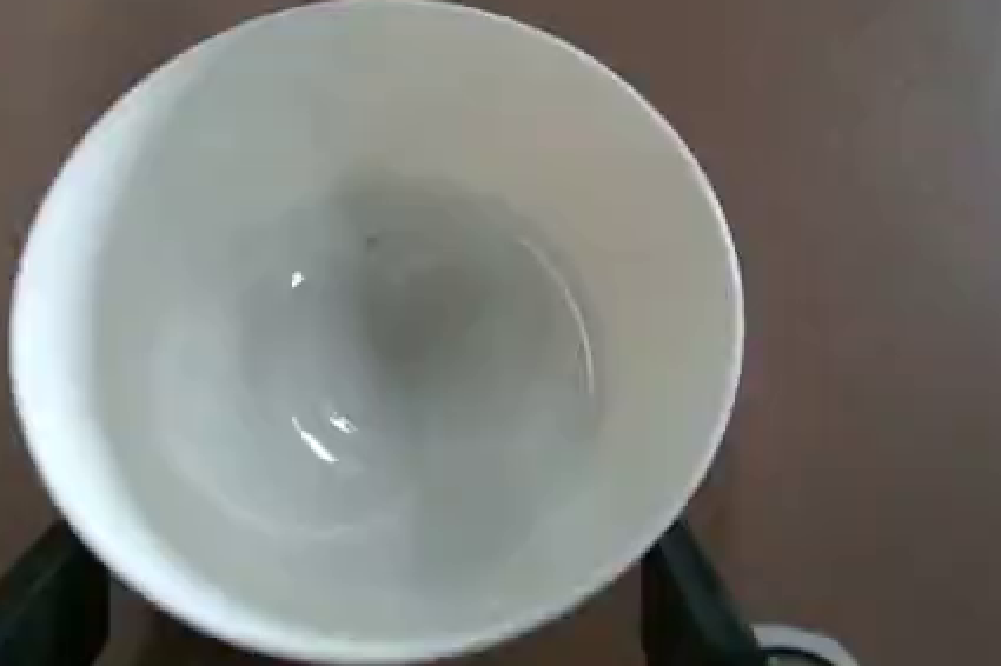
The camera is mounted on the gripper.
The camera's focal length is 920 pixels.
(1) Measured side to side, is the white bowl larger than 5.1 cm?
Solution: Yes
